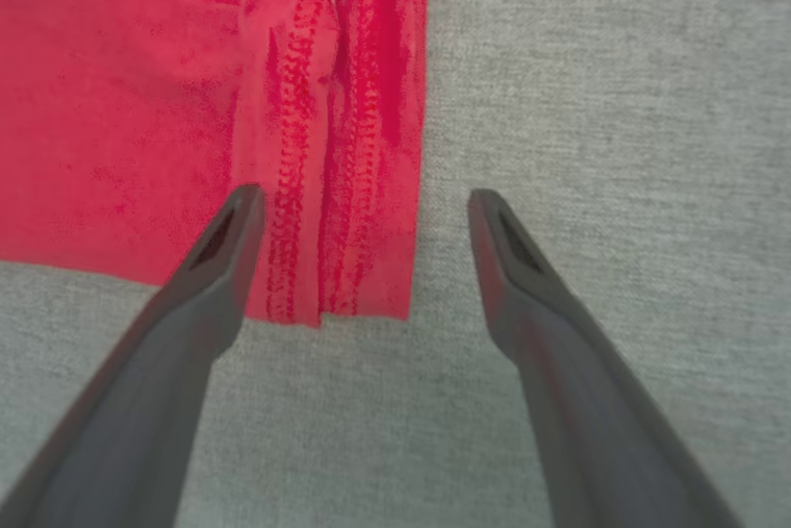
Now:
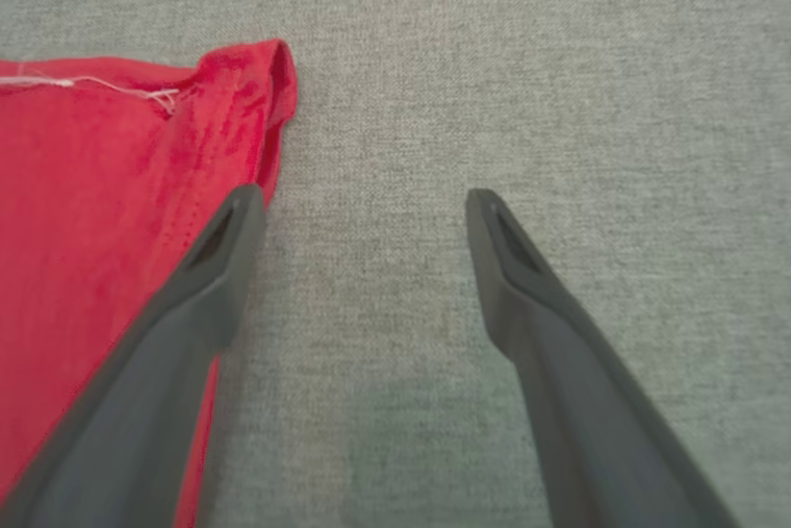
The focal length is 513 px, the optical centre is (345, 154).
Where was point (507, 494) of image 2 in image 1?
[725, 170]
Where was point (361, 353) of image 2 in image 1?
[595, 42]
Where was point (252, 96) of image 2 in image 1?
moved
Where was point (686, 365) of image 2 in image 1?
out of view
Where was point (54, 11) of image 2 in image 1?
out of view
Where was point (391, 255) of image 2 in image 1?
out of view
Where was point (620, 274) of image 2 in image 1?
out of view
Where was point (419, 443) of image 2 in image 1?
[646, 122]
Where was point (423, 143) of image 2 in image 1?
out of view
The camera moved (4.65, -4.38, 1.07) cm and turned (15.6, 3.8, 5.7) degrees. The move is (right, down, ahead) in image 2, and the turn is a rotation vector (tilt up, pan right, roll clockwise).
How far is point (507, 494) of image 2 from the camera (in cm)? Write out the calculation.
Same point in image 1: (725, 170)
Lens distortion: small
Without the rotation = (725, 170) rotated by (-15.6, -3.8, -5.7) degrees = (694, 273)
Shift in y = 273 - 494 = -221 px
Pixels from centre = 273 - 154 = 119 px
Depth = (focal length * move down - pixels from centre * move ahead) / shift = (513 * (-4.38) - 119 * 1.07) / (-221) = (-2246.94 - 127.33) / (-221) = -2374.27 / (-221) = 10.7 cm
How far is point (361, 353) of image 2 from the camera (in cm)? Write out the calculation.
Same point in image 1: (595, 42)
Lens distortion: small
Without the rotation = (595, 42) rotated by (-15.6, -3.8, -5.7) degrees = (543, 163)
Shift in y = 163 - 353 = -190 px
Pixels from centre = 163 - 154 = 9 px
Depth = (focal length * move down - pixels from centre * move ahead) / shift = (513 * (-4.38) - 9 * 1.07) / (-190) = (-2246.94 - 9.63) / (-190) = -2256.57 / (-190) = 11.9 cm
